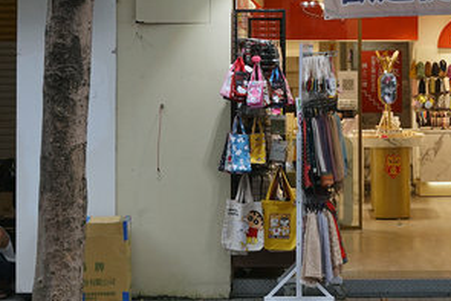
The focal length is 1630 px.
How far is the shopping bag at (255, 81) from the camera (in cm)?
1233.0
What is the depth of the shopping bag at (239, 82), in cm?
1233.0
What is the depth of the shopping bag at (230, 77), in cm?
1235.0
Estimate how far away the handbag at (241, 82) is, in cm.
1233.0
